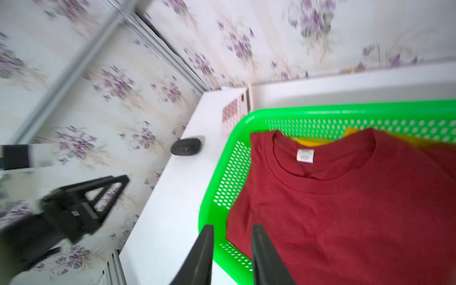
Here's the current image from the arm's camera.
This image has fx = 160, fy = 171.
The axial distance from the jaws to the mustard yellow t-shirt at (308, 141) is 20.6cm.
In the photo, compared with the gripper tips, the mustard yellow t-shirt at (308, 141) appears higher.
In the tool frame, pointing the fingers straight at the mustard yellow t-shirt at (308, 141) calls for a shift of 14.7cm right and 4.5cm down.
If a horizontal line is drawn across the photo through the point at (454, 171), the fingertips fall below it.
